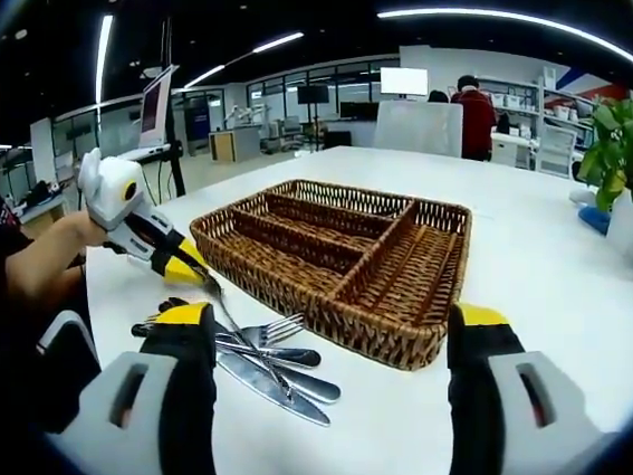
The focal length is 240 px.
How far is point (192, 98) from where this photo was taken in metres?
4.721

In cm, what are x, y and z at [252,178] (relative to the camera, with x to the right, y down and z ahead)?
(-20.2, -18.3, 71.3)

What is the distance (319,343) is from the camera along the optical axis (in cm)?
20.1

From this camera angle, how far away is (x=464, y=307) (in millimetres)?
92

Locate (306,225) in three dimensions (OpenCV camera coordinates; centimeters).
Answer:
(-1.7, -2.1, 39.8)

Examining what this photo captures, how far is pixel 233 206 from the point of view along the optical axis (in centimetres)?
38.5

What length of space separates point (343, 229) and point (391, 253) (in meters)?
0.089

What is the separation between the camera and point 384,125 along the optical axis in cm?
110.5

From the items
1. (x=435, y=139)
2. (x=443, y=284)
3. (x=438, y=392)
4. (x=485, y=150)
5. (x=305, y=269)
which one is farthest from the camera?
(x=485, y=150)

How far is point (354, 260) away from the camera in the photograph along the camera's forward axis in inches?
10.21

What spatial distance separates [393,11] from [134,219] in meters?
4.305

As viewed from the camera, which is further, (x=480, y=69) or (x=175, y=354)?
(x=480, y=69)

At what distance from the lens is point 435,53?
10.428 feet

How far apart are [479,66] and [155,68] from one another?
21.754ft

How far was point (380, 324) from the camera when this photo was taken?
160mm

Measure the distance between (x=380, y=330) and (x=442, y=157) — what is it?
1015mm

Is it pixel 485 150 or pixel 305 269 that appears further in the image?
pixel 485 150
